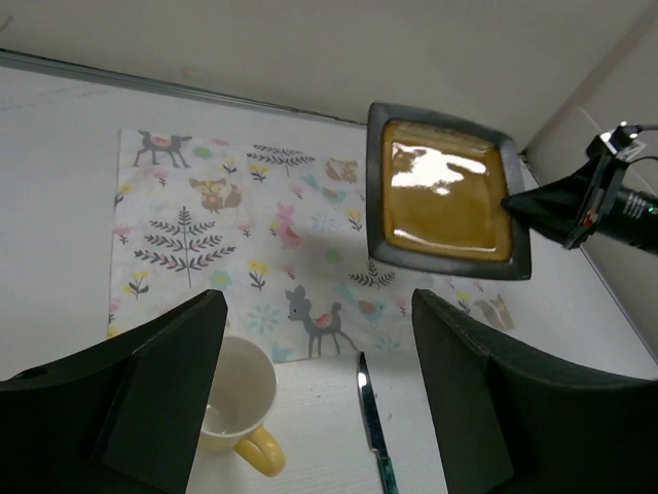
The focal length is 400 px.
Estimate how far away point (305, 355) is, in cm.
45.4
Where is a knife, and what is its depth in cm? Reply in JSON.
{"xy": [368, 406], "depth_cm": 44.5}
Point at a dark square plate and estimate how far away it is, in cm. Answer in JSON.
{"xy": [517, 268], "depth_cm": 43.4}
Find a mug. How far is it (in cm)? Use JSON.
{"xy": [243, 390], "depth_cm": 37.0}
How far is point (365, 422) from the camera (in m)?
0.435
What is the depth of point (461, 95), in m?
0.815
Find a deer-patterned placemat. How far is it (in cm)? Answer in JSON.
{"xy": [259, 223], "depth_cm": 53.8}
